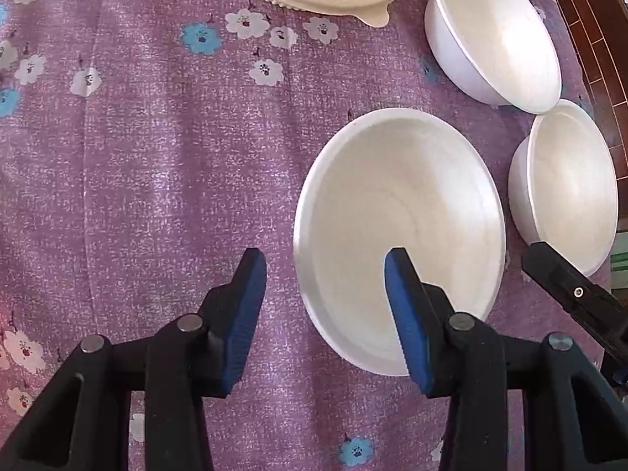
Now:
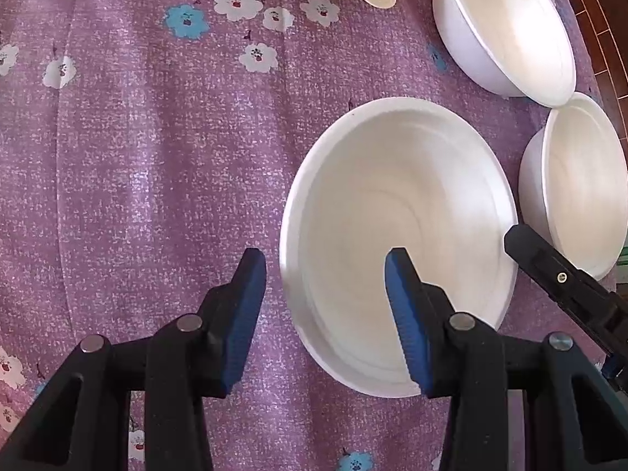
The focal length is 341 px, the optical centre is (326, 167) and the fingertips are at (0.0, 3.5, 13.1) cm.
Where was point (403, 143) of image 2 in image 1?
[399, 149]
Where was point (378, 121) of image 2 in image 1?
[376, 129]
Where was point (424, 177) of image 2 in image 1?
[419, 180]
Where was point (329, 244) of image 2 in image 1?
[331, 237]
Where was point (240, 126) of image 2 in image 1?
[250, 133]
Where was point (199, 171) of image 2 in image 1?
[214, 172]
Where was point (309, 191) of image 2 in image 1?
[317, 192]
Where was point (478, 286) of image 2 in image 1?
[469, 282]
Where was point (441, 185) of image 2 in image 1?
[435, 187]
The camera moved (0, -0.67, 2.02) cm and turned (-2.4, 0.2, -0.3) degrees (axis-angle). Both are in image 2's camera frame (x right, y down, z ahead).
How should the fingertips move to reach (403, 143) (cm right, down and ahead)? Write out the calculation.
Match in image 1: (399, 149)
Lens distortion: small
Without the rotation = (399, 149) rotated by (2.4, -0.2, 0.3) degrees = (398, 135)
Shift in y = 135 - 143 = -8 px, too small to triangulate
Depth: about 16.1 cm
Right of the camera = (x - centre x) * depth / focal length = (403 - 326) * 16.1 / 341 = 3.6 cm
Down from the camera = (y - centre y) * depth / focal length = (143 - 167) * 16.1 / 341 = -1.1 cm
Offset = (right, down, depth) - fingertips = (3.6, -1.1, 16.1) - (0.0, 3.5, 13.1) = (3.6, -4.6, 3.0) cm
Between the fingers? no
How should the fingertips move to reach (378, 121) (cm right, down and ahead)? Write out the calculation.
Match in image 1: (376, 129)
Lens distortion: small
Without the rotation = (376, 129) rotated by (2.4, -0.2, 0.3) degrees = (375, 115)
Shift in y = 115 - 121 = -6 px, too small to triangulate
Depth: about 14.3 cm
Right of the camera = (x - centre x) * depth / focal length = (378 - 326) * 14.3 / 341 = 2.2 cm
Down from the camera = (y - centre y) * depth / focal length = (121 - 167) * 14.3 / 341 = -1.9 cm
Offset = (right, down, depth) - fingertips = (2.2, -1.9, 14.3) - (0.0, 3.5, 13.1) = (2.2, -5.4, 1.2) cm
Between the fingers? no
